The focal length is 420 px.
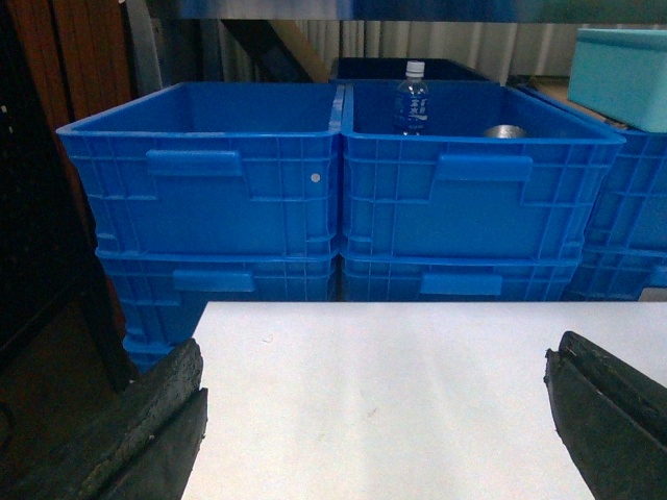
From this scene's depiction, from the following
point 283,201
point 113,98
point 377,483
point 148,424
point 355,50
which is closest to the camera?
point 148,424

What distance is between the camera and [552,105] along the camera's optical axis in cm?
67.7

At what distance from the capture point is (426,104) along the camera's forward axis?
0.767m

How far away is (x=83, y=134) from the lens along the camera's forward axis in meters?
0.453

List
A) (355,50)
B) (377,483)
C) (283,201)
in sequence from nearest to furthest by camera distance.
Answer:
1. (377,483)
2. (283,201)
3. (355,50)

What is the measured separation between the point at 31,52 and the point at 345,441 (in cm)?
87.9

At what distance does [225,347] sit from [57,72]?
692 millimetres

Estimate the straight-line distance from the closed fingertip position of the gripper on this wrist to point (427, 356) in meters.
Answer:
0.383

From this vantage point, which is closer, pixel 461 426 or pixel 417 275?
pixel 461 426

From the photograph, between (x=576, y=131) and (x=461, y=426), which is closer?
(x=461, y=426)

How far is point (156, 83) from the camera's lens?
0.756 m

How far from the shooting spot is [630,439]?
0.242 ft

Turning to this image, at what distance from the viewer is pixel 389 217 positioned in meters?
0.513

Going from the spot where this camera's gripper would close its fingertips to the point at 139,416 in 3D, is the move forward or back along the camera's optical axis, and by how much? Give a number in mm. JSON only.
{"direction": "back", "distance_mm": 24}

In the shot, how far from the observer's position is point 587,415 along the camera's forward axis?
0.281ft

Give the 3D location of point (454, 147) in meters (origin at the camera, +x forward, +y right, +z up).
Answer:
(0.459, 0.123, 0.122)

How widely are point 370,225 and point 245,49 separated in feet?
3.132

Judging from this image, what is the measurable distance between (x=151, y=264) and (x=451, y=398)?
39.4 cm

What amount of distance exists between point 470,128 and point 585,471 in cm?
85.9

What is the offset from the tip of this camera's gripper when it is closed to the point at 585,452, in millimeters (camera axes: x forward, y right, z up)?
(-11, 43, -19)

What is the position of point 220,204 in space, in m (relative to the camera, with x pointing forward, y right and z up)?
(0.494, -0.142, 0.064)

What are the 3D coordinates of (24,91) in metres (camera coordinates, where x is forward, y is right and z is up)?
(0.787, -0.593, 0.315)

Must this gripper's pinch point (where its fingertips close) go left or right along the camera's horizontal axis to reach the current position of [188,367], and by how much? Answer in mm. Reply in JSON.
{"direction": "left", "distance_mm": 43}

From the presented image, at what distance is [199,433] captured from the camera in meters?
0.097

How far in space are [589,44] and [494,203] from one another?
0.315 meters

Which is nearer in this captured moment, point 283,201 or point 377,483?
point 377,483

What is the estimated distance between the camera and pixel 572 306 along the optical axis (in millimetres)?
540
